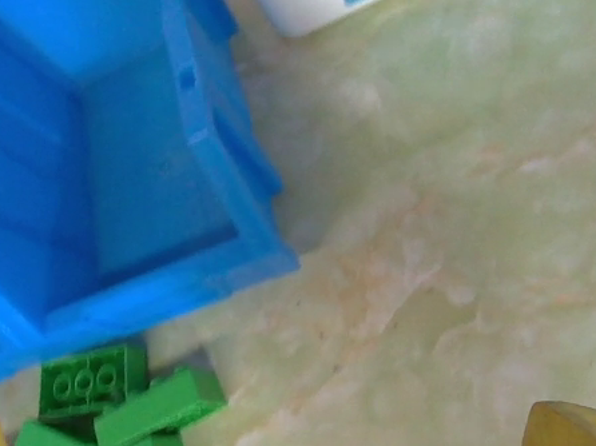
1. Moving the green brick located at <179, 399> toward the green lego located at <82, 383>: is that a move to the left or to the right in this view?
left
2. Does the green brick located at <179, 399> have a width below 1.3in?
yes
